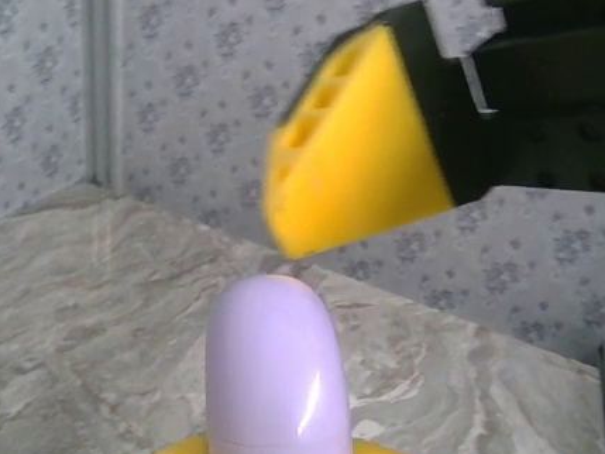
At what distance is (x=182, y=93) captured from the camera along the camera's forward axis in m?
0.765

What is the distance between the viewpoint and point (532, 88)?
15.7cm

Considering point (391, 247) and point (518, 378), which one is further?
point (391, 247)

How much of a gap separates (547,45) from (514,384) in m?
0.486

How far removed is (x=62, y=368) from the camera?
46.9 centimetres

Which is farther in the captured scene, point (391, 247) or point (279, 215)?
point (391, 247)

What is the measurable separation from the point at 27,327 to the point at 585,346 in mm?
634

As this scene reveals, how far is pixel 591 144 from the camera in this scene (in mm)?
149

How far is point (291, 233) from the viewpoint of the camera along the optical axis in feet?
0.456

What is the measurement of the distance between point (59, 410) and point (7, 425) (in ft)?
0.129

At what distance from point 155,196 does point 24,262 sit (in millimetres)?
278

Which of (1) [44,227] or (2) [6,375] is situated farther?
(1) [44,227]

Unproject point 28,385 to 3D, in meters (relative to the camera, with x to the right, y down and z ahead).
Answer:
(-0.231, 0.133, 0.444)

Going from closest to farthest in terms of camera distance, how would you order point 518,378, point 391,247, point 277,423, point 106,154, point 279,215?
point 277,423 → point 279,215 → point 518,378 → point 391,247 → point 106,154

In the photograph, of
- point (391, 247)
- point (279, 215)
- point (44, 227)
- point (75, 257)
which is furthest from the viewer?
point (391, 247)

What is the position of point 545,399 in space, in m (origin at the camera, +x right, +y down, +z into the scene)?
(0.241, 0.172, 0.549)

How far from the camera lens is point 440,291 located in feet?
2.383

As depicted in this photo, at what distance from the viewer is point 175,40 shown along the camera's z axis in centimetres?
73.9

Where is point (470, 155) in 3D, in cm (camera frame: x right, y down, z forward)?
(5.1, -2.2, 17.5)

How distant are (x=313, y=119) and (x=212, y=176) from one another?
26.06 inches

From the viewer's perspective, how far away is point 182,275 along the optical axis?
62.9 cm

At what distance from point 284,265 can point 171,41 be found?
334 mm

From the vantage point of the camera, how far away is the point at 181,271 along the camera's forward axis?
0.637 m
